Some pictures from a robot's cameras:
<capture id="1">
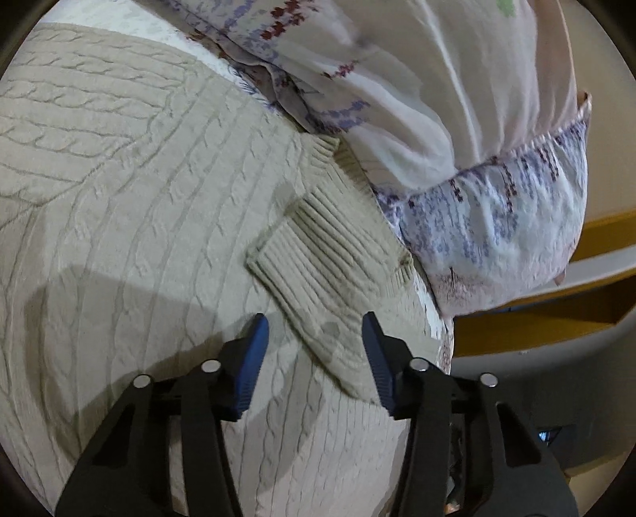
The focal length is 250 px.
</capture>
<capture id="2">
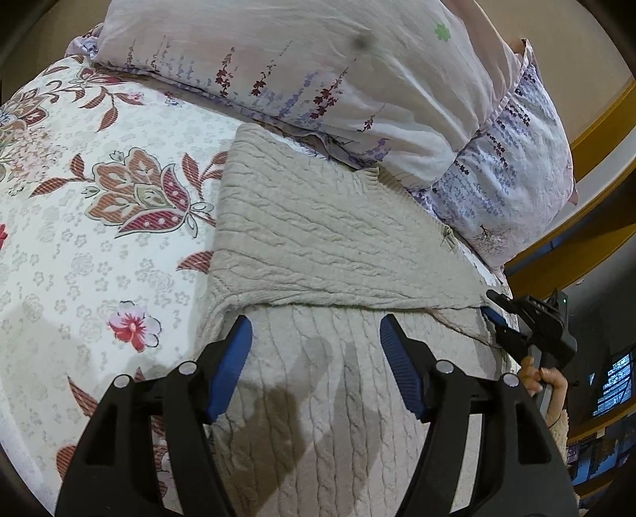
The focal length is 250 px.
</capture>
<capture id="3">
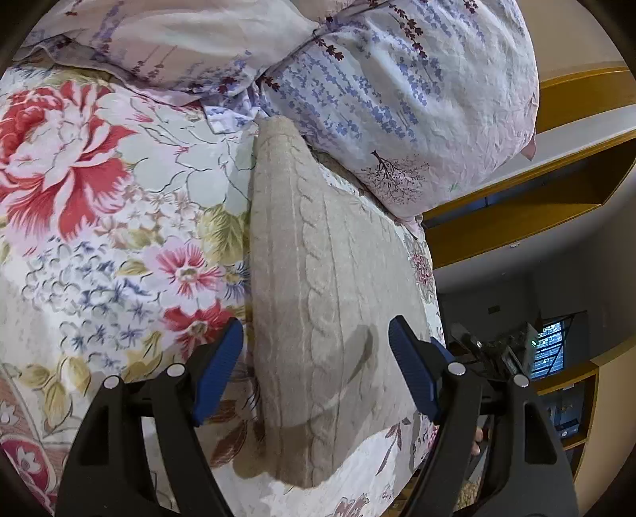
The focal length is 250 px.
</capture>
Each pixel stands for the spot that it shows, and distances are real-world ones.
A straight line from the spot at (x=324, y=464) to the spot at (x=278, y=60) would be 29 centimeters long.
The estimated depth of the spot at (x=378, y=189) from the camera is 36 centimeters.
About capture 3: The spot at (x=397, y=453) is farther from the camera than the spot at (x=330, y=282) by 11 centimeters.
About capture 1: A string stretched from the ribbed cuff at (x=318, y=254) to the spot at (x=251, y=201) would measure 6 centimeters.
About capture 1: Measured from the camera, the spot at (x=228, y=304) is 11 centimeters away.
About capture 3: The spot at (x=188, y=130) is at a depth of 14 centimeters.
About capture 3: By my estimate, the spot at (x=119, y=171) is 10 centimeters from the camera.
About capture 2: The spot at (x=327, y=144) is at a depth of 27 centimeters.
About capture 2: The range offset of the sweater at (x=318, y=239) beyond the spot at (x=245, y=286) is 6 centimeters.
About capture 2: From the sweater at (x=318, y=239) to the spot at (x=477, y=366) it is 27 centimeters.
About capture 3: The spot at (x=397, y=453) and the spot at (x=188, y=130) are 41 centimeters apart.
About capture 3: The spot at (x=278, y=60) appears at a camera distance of 16 centimeters.
